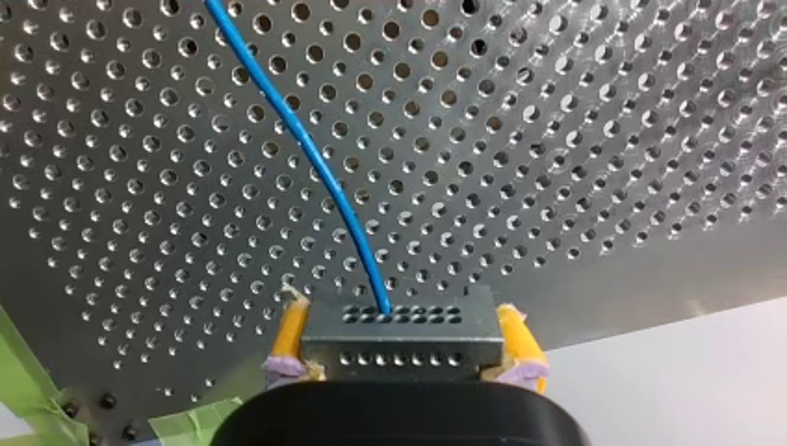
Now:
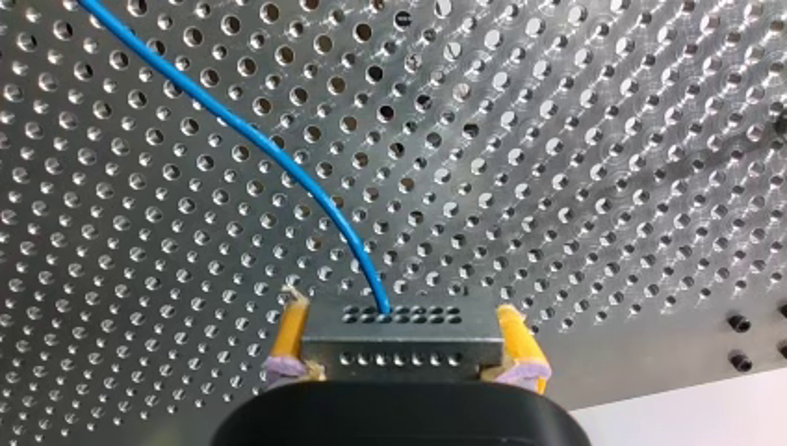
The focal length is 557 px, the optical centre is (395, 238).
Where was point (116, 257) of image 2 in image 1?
[246, 153]
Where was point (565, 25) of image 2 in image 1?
out of view
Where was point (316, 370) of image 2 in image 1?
moved
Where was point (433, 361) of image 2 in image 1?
moved
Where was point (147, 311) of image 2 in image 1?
[274, 214]
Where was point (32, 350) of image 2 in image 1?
[146, 260]
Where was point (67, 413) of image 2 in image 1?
[178, 330]
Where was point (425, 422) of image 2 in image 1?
on the gripper
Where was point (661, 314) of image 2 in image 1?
out of view
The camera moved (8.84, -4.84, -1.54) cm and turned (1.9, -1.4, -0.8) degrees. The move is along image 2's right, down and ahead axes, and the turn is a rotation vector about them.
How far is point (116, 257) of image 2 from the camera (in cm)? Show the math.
Same point in image 1: (246, 153)
Lens distortion: small
With the camera's turn undone = (246, 153) rotated by (-1.9, 1.4, 0.8) degrees = (262, 170)
Disparity in x = 262 - 116 = 146 px
Pixels from centre = 262 - 395 = -133 px
Depth = (focal length × move right - pixels from centre × move ahead) / disparity = (557 × 8.84 - (-133) × (-1.54)) / 146 = (4923.88 - 204.82) / 146 = 4719.06 / 146 = 32.3 cm
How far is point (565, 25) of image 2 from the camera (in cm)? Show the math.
Same point in image 1: out of view, so can't triangulate
Depth ≈ 26.8 cm
